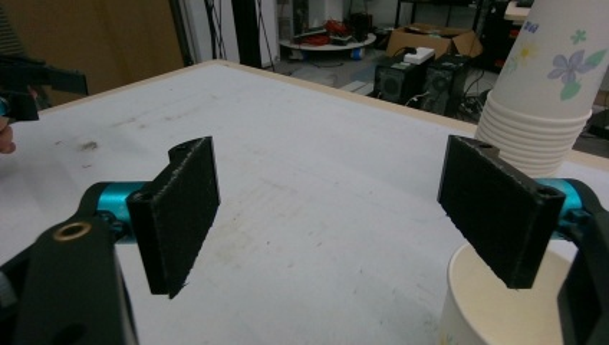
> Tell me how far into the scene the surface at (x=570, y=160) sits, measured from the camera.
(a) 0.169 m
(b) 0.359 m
b
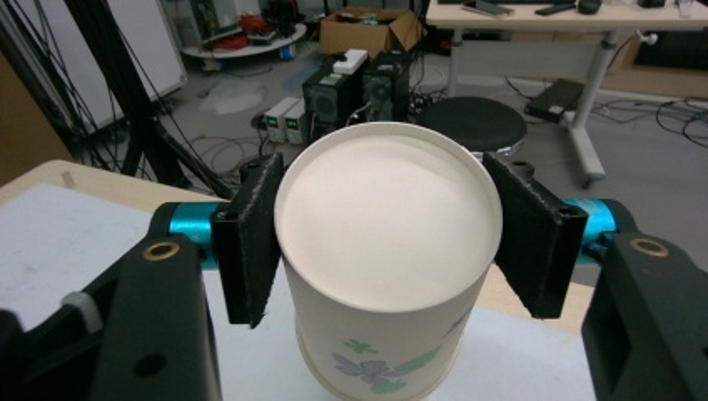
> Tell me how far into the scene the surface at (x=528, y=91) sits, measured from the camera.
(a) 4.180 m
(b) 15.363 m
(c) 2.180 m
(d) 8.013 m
c
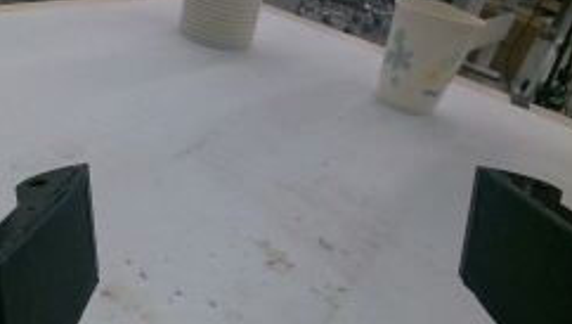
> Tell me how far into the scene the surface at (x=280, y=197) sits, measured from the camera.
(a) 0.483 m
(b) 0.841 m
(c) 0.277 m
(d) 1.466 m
c
